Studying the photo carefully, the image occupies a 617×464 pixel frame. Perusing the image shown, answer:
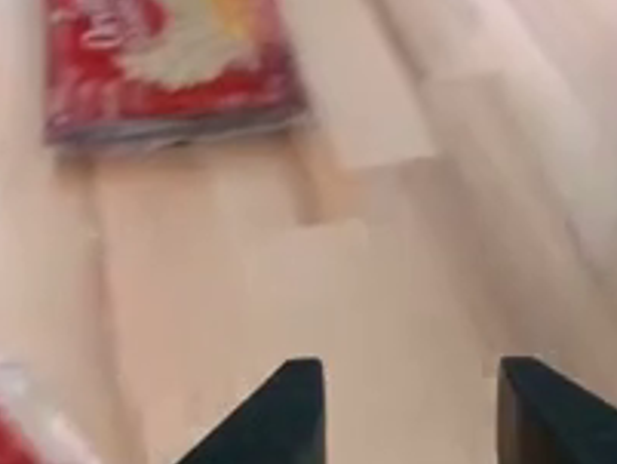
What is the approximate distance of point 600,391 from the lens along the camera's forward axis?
12.00 inches

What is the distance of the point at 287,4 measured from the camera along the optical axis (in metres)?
0.47

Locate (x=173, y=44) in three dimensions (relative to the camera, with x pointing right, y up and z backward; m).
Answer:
(-0.056, 0.078, -0.415)

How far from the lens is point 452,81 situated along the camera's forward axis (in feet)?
1.39

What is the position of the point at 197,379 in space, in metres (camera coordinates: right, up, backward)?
(-0.034, -0.045, -0.306)

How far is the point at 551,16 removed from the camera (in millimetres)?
464

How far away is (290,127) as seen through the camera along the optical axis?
0.40 meters

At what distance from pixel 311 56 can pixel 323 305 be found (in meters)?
0.15

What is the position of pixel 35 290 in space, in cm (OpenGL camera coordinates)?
(-9.0, -1.9, -33.2)

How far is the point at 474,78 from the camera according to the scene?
0.43m

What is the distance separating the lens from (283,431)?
85 mm

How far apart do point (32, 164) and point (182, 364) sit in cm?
11.6

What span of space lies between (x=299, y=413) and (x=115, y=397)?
0.722 ft

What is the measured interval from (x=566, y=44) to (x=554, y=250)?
0.14 metres

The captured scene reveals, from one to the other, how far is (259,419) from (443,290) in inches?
9.94

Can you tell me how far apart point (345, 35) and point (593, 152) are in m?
0.13

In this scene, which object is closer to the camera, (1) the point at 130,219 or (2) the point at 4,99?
(1) the point at 130,219

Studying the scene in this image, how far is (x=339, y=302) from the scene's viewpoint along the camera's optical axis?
0.33 m

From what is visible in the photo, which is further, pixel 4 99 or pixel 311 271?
pixel 4 99

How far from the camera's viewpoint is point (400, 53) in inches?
17.33
